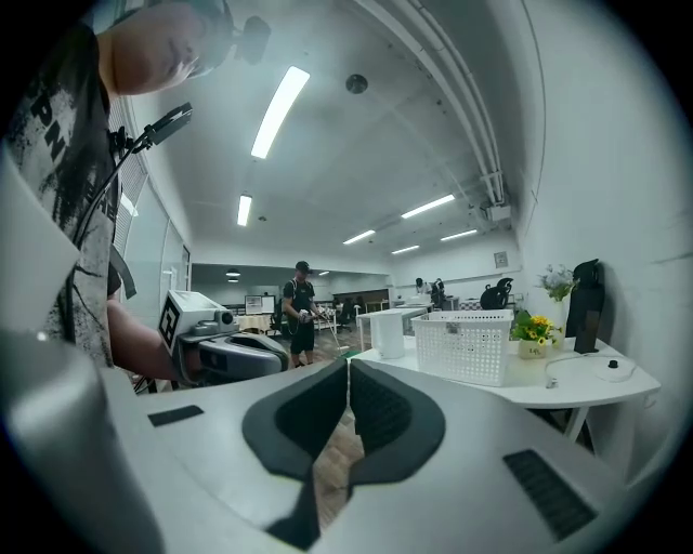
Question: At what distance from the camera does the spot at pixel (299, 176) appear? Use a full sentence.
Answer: The distance from the camera to the spot at pixel (299, 176) is 3.23 m.

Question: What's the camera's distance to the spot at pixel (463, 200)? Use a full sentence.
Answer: From the look of it, the spot at pixel (463, 200) is 3.83 m from the camera.

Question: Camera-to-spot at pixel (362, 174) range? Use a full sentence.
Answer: The spot at pixel (362, 174) lies at roughly 3.29 m from the camera.

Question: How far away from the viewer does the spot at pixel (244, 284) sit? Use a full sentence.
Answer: From the lens, the spot at pixel (244, 284) is about 5.08 m away.

